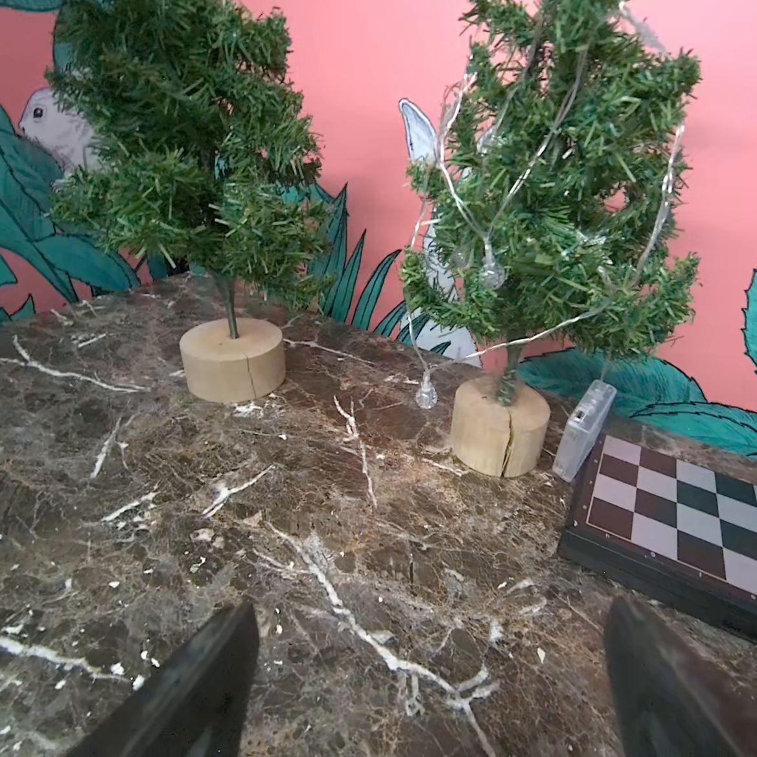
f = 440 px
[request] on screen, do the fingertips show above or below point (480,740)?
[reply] above
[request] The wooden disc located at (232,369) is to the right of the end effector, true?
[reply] nope
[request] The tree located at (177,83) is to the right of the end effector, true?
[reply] nope
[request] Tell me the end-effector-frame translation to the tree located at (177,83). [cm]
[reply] 19.6 centimetres left, 12.9 centimetres up, 33.7 centimetres forward
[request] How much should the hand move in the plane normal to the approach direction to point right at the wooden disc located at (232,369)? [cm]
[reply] 20.5 centimetres left, 10.9 centimetres down
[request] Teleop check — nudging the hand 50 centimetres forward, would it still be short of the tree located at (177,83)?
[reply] nope
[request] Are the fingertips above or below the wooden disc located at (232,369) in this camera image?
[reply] below
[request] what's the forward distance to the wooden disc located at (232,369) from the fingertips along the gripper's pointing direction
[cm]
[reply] roughly 35.1 centimetres
